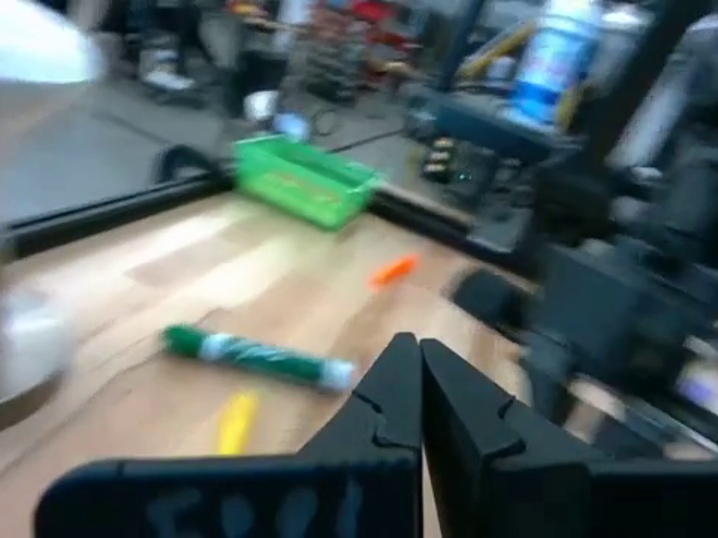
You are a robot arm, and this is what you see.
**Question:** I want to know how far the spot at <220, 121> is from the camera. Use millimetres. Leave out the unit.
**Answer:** 3995

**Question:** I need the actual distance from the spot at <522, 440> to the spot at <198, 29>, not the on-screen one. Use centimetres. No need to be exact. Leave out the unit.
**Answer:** 465

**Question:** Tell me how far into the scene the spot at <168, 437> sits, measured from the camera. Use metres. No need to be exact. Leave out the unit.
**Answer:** 0.25

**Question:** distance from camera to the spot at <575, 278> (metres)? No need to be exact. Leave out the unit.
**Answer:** 0.19

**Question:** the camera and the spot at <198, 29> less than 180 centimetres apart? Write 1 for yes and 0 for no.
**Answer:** 0

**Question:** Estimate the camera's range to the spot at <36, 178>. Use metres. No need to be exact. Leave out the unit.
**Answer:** 2.26

